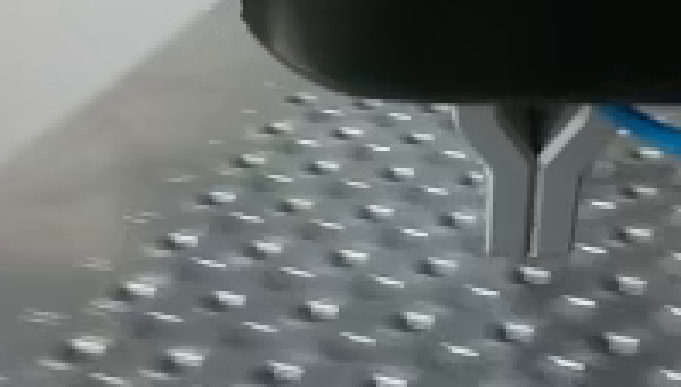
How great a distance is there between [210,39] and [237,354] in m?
0.175

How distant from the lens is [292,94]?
0.309m

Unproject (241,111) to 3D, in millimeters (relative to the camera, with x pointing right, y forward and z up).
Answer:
(-28, 302, 24)

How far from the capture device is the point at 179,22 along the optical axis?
53.98 inches

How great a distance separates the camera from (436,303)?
0.688 feet

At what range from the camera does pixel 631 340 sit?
7.63 inches

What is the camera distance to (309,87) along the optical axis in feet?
1.022

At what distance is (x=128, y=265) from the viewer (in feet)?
0.765

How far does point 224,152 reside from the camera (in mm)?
279

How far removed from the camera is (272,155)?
0.275 meters

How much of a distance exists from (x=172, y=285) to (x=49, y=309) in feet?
0.080

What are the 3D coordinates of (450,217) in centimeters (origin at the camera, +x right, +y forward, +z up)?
(2.5, 24.0, -0.6)

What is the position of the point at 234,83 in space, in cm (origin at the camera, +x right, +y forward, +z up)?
(-3.2, 31.9, 3.3)

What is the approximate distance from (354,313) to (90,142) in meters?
0.113

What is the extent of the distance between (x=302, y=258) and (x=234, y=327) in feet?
0.087

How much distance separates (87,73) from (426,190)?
49.87 inches

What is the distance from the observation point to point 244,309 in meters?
0.214

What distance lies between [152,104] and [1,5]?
1.217 meters
